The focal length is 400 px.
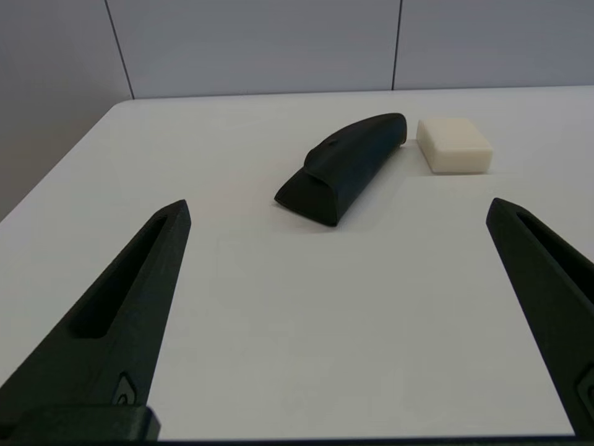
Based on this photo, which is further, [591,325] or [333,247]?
[333,247]

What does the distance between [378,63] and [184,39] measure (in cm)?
28.3

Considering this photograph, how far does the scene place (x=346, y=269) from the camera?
0.996 feet

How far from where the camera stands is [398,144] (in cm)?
44.7

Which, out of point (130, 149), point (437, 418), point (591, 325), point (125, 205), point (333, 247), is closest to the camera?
point (591, 325)

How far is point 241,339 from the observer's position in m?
0.26

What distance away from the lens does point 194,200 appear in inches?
15.38

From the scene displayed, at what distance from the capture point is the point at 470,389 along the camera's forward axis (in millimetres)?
220

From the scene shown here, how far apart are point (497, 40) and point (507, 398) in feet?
1.77

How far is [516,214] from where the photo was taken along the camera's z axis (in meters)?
0.11

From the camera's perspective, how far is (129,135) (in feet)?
1.70

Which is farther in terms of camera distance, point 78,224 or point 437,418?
point 78,224

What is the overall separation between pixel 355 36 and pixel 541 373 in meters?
0.50

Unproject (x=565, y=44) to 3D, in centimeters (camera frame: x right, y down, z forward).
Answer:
(39.9, -26.5, 57.3)

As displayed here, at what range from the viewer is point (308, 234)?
1.114ft

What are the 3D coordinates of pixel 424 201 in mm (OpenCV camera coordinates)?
(120, -20, 371)

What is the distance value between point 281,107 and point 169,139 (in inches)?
6.47

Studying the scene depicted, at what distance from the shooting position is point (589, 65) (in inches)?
23.22

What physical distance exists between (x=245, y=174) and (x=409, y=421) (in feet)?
0.96

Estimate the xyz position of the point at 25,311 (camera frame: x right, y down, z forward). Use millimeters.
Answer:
(-192, 62, 287)

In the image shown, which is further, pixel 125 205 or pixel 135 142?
pixel 135 142

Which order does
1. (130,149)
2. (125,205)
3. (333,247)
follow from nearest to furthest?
(333,247) → (125,205) → (130,149)

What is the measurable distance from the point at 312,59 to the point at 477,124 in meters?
0.25
